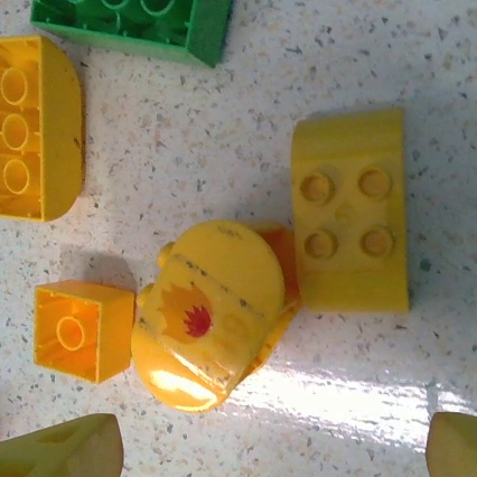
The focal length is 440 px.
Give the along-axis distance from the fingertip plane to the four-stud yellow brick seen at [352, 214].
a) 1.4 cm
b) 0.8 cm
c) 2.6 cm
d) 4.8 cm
d) 4.8 cm
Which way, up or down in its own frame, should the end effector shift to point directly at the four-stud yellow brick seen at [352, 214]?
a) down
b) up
b) up
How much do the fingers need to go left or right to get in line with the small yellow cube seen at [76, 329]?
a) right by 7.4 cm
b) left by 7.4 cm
b) left by 7.4 cm
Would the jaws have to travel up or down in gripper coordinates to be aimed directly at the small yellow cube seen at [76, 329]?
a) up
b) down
b) down
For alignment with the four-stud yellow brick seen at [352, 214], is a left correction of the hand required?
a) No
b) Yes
a) No
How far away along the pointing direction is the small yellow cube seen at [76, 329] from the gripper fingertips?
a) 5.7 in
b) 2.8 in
b) 2.8 in
